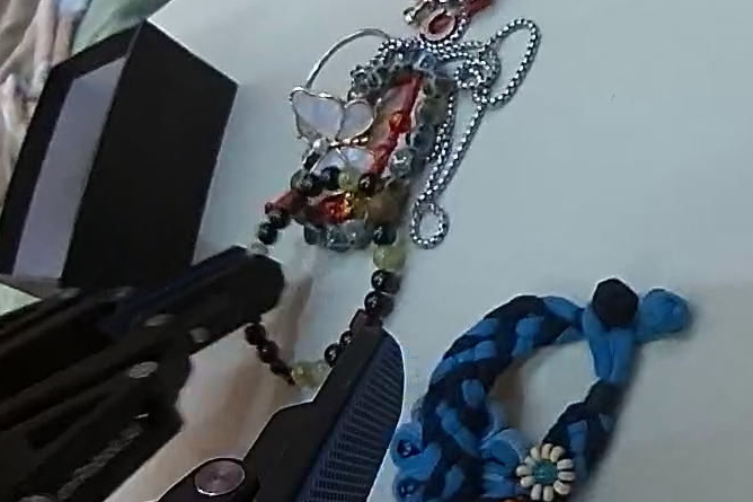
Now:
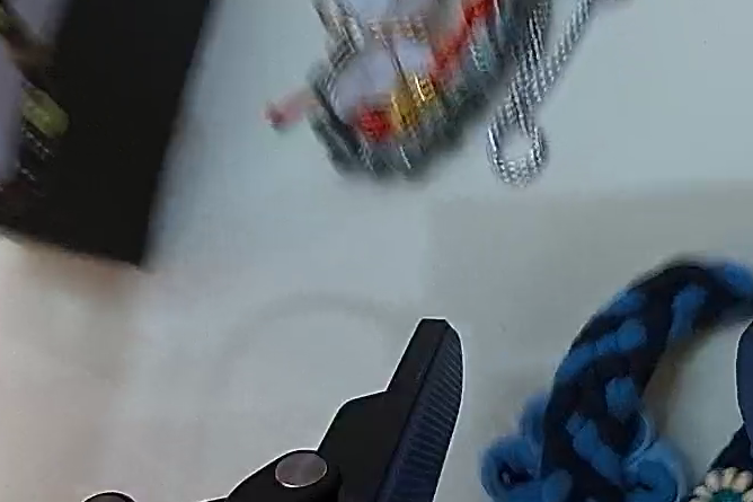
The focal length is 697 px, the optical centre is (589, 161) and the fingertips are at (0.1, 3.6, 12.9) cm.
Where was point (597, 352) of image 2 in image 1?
[458, 361]
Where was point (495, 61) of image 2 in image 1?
[413, 160]
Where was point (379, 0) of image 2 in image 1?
[334, 120]
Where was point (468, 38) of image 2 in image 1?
[394, 145]
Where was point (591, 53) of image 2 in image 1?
[479, 147]
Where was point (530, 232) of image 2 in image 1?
[434, 285]
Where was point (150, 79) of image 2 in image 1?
[174, 182]
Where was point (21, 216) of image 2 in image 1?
[72, 290]
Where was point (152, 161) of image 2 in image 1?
[179, 247]
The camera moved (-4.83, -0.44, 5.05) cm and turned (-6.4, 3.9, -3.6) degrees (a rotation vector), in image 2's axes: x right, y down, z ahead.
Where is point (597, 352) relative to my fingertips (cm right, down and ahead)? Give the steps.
Same point in image 1: (458, 361)
Lens distortion: small
Corrected for the turn = (458, 361) rotated by (6.4, -3.9, 3.6) degrees = (402, 272)
Parallax in x = 402 − 597 = -195 px
Pixels from centre = 402 − 589 = -187 px
Depth = (focal length × move right − pixels from centre × move ahead) / parallax = (697 × (-4.83) − (-187) × 5.05) / (-195) = (-3366.51 − (-944.35)) / (-195) = -2422.16 / (-195) = 12.4 cm
Right of the camera = (x − centre x) × depth / focal length = (597 − 589) × 12.4 / 697 = 0.1 cm
Down from the camera = (y − centre y) × depth / focal length = (352 − 161) × 12.4 / 697 = 3.4 cm
From the fingertips = (right, down, depth) − fingertips = (0.1, 3.4, 12.4) − (0.1, 3.6, 12.9) = (0.0, -0.2, -0.5) cm
Is that point where the fingertips would close? yes
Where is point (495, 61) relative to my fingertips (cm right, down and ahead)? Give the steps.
Same point in image 1: (413, 160)
Lens distortion: small
Corrected for the turn = (413, 160) rotated by (6.4, -3.9, 3.6) degrees = (363, 68)
Parallax in x = 363 − 495 = -132 px
Pixels from centre = 363 − 589 = -226 px
Depth = (focal length × move right − pixels from centre × move ahead) / parallax = (697 × (-4.83) − (-226) × 5.05) / (-132) = (-3366.51 − (-1141.3)) / (-132) = -2225.21 / (-132) = 16.9 cm
Right of the camera = (x − centre x) × depth / focal length = (495 − 589) × 16.9 / 697 = -2.3 cm
Down from the camera = (y − centre y) × depth / focal length = (61 − 161) × 16.9 / 697 = -2.4 cm
From the fingertips = (right, down, depth) − fingertips = (-2.3, -2.4, 16.9) − (0.1, 3.6, 12.9) = (-2.4, -6.0, 4.0) cm
Is that point where the fingertips would close? no
